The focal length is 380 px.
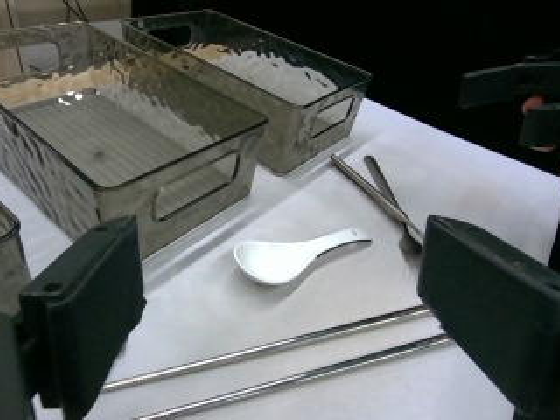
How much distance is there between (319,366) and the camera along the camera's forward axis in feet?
0.77

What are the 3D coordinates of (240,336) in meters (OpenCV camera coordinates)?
(-0.025, 0.080, 0.238)

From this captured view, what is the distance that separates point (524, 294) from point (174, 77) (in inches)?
13.57

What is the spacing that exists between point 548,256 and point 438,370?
20.3 cm

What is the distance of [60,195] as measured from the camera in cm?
24.2

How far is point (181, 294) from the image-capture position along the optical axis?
252mm

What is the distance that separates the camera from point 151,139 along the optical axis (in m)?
0.38

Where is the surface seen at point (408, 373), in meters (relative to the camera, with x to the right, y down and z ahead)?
(0.080, 0.103, 0.244)

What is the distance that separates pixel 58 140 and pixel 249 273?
23.8 centimetres

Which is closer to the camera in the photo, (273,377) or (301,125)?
(273,377)

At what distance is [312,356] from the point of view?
0.24 meters

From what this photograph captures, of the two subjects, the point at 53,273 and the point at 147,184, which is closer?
the point at 53,273

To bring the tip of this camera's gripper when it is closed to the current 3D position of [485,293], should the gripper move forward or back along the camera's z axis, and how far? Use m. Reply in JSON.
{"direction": "back", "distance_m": 0.037}

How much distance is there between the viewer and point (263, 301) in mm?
262

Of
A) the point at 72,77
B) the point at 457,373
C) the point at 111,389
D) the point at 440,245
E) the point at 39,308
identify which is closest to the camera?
the point at 39,308

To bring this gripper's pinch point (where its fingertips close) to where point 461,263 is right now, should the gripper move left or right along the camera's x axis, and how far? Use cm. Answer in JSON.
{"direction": "right", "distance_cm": 3.7}

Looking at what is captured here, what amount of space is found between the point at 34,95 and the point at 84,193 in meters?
0.26

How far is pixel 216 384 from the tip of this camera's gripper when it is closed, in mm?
139

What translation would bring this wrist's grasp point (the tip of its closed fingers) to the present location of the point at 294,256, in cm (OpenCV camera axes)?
(1.0, 2.8, 18.2)

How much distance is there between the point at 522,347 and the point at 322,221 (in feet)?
0.89

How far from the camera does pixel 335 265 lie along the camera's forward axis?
30.4 centimetres

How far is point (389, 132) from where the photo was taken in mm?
509

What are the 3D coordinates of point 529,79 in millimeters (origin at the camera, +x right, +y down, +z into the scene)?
(181, -95, 289)

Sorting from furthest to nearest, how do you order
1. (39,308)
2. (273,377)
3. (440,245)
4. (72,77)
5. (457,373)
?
(72,77), (457,373), (273,377), (440,245), (39,308)

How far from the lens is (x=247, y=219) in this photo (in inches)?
12.76

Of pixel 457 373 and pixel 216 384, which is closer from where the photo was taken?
pixel 216 384

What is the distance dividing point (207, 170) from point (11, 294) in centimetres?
20.7
